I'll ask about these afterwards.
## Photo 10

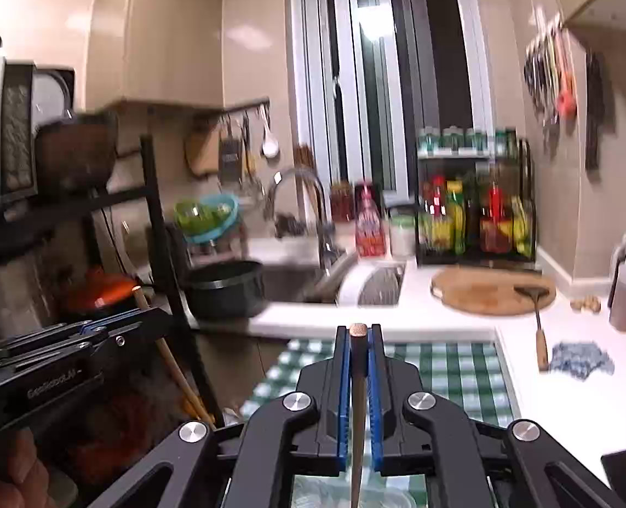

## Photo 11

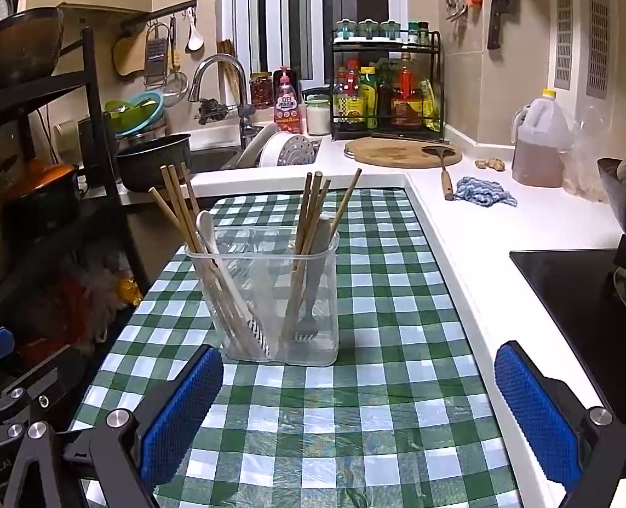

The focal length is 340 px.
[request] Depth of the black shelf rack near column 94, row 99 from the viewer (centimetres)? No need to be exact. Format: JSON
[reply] {"result_cm": 69}
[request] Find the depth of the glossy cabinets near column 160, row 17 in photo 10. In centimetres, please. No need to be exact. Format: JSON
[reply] {"result_cm": 87}
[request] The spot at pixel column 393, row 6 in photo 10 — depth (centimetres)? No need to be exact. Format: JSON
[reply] {"result_cm": 107}
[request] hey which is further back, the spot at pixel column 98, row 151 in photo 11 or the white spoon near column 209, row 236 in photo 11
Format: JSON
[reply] {"result": "spot at pixel column 98, row 151 in photo 11"}
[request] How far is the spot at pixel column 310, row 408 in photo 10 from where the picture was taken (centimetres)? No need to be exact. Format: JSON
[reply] {"result_cm": 8}
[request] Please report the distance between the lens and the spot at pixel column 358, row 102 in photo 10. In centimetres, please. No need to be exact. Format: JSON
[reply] {"result_cm": 125}
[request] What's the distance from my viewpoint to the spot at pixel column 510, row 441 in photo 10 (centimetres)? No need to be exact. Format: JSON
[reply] {"result_cm": 6}
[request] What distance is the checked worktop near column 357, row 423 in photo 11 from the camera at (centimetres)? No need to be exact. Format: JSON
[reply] {"result_cm": 30}
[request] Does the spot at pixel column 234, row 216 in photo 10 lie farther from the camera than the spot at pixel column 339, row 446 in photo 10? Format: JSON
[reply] {"result": true}
